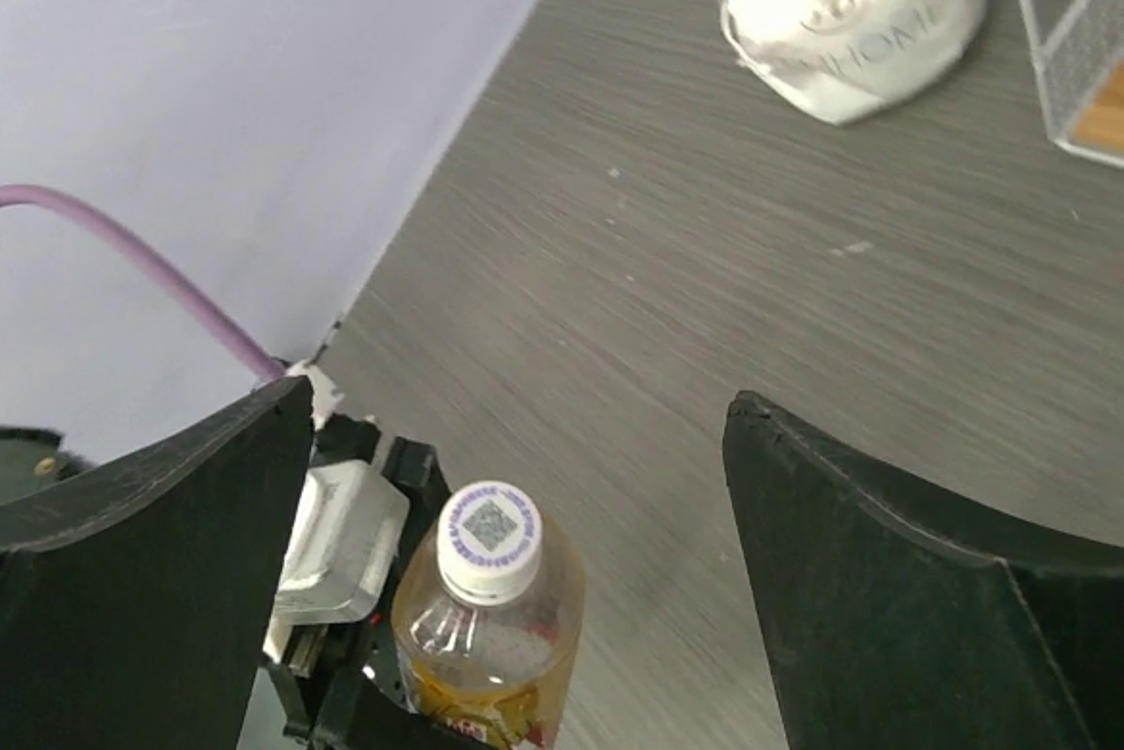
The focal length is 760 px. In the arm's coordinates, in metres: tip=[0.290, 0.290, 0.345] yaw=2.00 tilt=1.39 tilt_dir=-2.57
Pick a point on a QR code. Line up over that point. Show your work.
QR code: pixel (488, 524)
Spot straight below the gripper: (925, 577)
Offset right in the image ≈ -0.055 m
Offset up in the image ≈ -0.008 m (measured in the arm's xy plane; from this camera angle, the point appears above the landing spot)
Image right, in the arm's axes = (cos(yaw), sin(yaw)) = (cos(2.00), sin(2.00)) = (-0.416, 0.909)
Image up, in the arm's axes = (-sin(yaw), cos(yaw)) = (-0.909, -0.416)
Move = offset right × image right + offset up × image up = -0.055 × (-0.416, 0.909) + (-0.008) × (-0.909, -0.416) = (0.030, -0.047) m
Target = tip + move = (0.290, 0.290) + (0.030, -0.047) = (0.320, 0.243) m
Length of the move = √(0.030² + (-0.047)²) = 0.056 m
Lined up already (within 0.02 m)? 0.056 ≥ 0.02, so no
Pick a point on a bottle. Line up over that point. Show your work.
Bottle: pixel (488, 606)
Spot straight below the gripper: (925, 577)
Offset right in the image ≈ -0.066 m
Offset up in the image ≈ -0.029 m
Image right, in the arm's axes = (cos(yaw), sin(yaw)) = (cos(2.00), sin(2.00)) = (-0.416, 0.909)
Image up, in the arm's axes = (-sin(yaw), cos(yaw)) = (-0.909, -0.416)
Move = offset right × image right + offset up × image up = -0.066 × (-0.416, 0.909) + (-0.029) × (-0.909, -0.416) = (0.054, -0.048) m
Target = tip + move = (0.290, 0.290) + (0.054, -0.048) = (0.344, 0.242) m
Length of the move = √(0.054² + (-0.048)²) = 0.072 m
Lined up already (within 0.02 m)? 0.072 ≥ 0.02, so no
